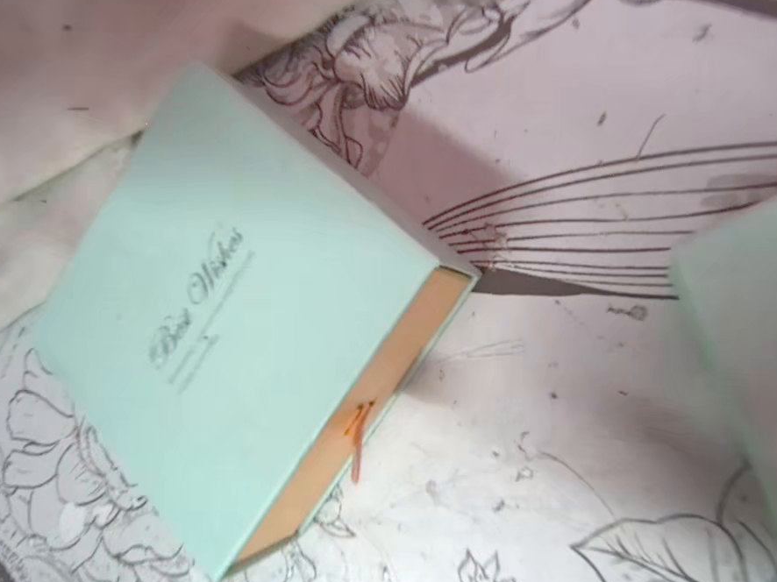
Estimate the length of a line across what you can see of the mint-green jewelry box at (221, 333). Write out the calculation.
True size ≈ 9.4 cm
Edge pixels: (126, 474), (341, 160)
Apparent size = sqrt((341 - 126)^2 + (474 - 160)^2) = 381 px
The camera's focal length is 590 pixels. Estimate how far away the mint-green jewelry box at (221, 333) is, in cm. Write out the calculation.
Distance = focal length * true size / apparent size = 590 * 9.4 / 381 = 14.6 cm
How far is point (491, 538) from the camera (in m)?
0.159
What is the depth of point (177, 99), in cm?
15.8
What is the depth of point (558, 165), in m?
0.161
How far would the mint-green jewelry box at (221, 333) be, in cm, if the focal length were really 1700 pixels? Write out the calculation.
Distance = focal length * true size / apparent size = 1700 * 9.4 / 381 = 41.9 cm
